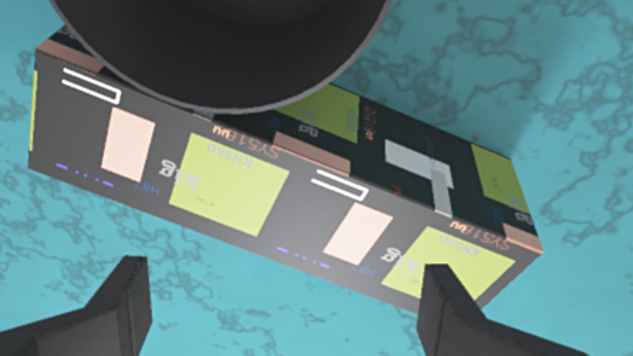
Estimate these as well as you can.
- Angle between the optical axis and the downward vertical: 38°
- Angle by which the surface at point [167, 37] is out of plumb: 2°
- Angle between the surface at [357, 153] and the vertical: 0°
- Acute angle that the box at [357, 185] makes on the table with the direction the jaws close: 20°
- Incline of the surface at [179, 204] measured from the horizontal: 0°
